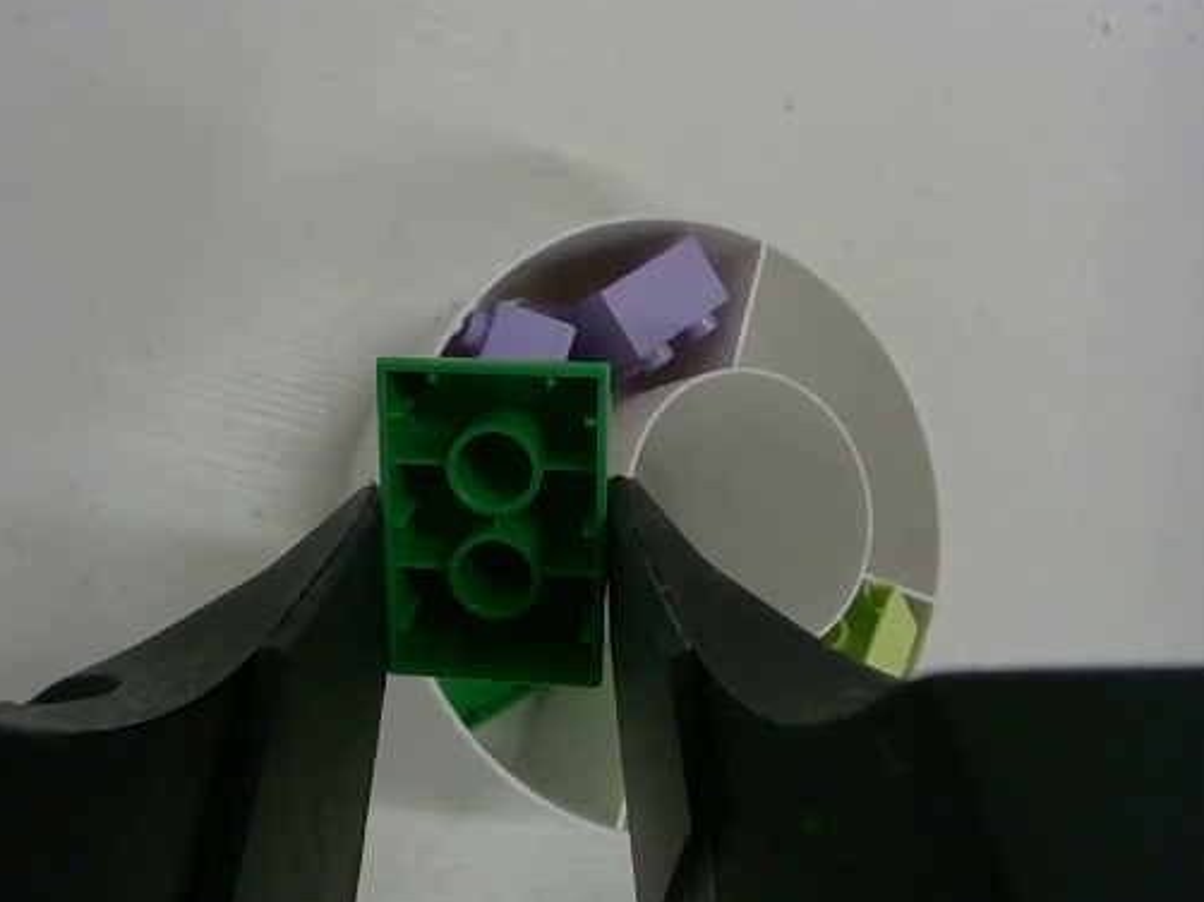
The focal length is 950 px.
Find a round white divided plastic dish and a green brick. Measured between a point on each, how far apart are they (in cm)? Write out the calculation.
Round white divided plastic dish: pixel (778, 435), depth ≈ 22.0 cm
Green brick: pixel (490, 445), depth ≈ 14.2 cm
Offset in the image plane ≈ 6.3 cm
Depth offset = 22.0 − 14.2 = 7.8 cm
Straight-line distance = √(offset in the image plane² + depth offset²) = √(6.3² + 7.8²) = 10.0 cm
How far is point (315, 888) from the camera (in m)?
0.09
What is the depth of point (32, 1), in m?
0.28
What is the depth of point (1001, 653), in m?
0.37
